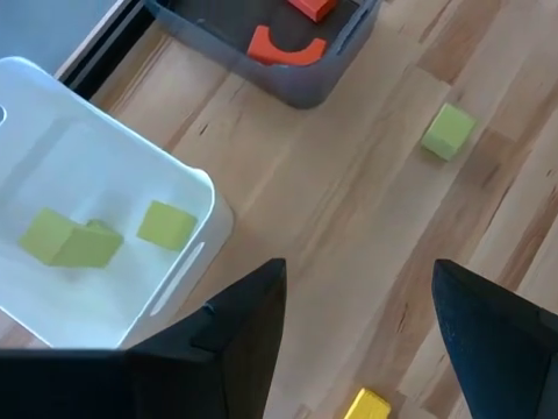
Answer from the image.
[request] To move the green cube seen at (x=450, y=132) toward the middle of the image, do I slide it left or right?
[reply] left
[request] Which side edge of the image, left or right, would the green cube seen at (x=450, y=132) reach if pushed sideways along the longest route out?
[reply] left
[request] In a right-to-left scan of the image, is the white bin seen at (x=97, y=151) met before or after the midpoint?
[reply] after
